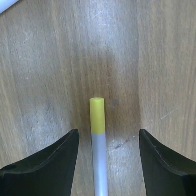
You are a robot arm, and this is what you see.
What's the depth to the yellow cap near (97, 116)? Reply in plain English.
The camera is 15.3 cm from the yellow cap near (97, 116).

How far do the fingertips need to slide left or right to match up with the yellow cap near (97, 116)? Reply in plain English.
Best guess: 0.9 cm to the left.

